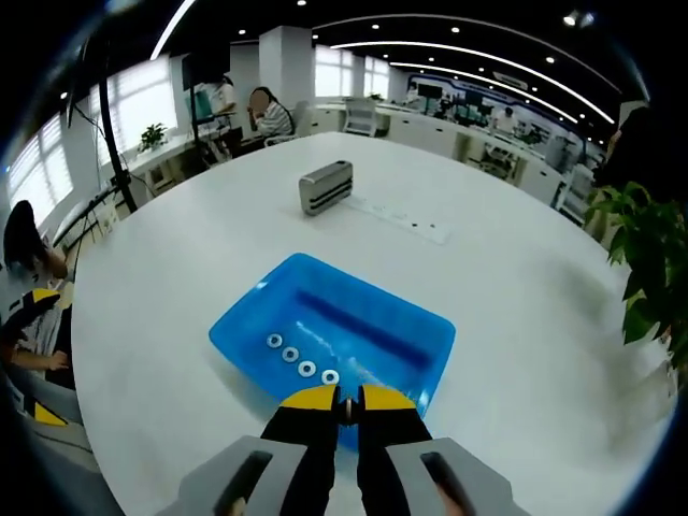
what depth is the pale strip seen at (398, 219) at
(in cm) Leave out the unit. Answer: 36.7
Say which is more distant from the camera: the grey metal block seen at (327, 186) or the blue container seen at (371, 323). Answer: grey metal block
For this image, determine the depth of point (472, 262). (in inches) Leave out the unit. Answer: 11.7
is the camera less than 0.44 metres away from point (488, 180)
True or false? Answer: False.
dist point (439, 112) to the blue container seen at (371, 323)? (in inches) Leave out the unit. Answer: 228.7
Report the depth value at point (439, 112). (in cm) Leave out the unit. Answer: 399.4
